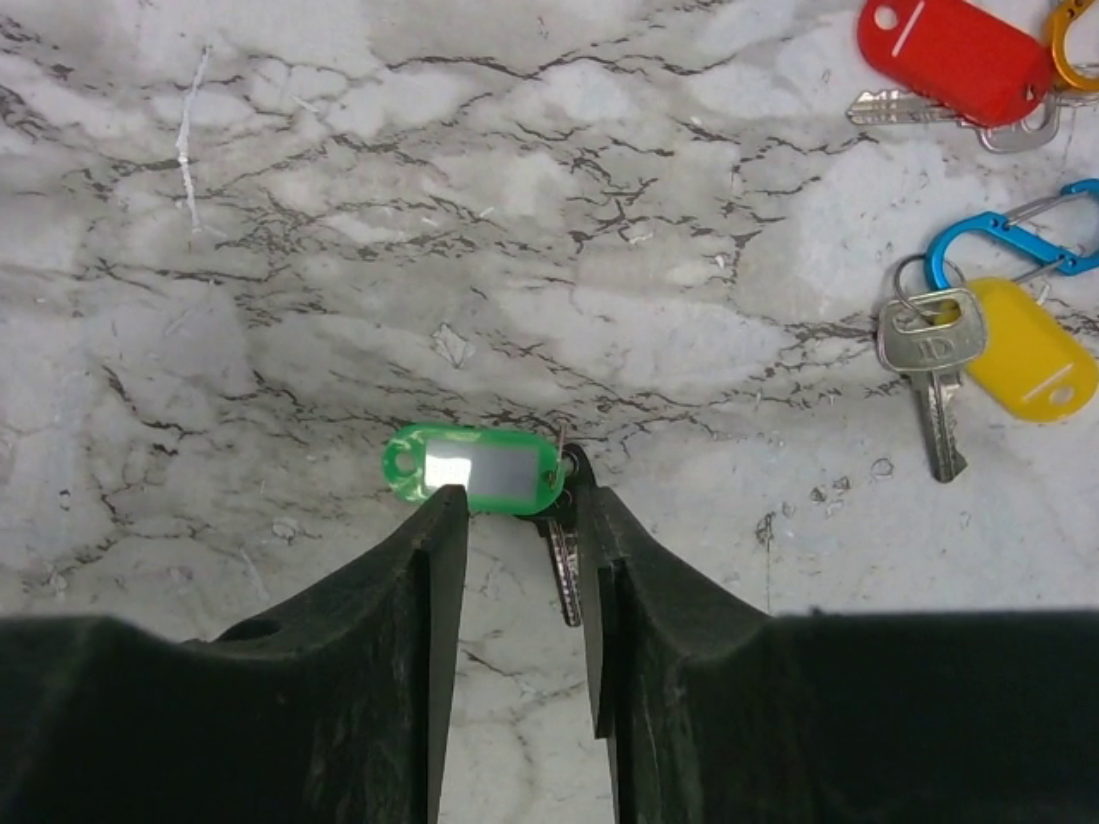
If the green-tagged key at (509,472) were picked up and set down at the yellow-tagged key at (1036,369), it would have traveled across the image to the right.
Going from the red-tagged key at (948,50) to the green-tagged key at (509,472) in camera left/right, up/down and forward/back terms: 4.2 inches to the left, 4.1 inches down and 0.7 inches forward.
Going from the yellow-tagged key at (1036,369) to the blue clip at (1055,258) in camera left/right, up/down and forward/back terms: 0.1 inches to the right, 1.1 inches up and 0.1 inches back.
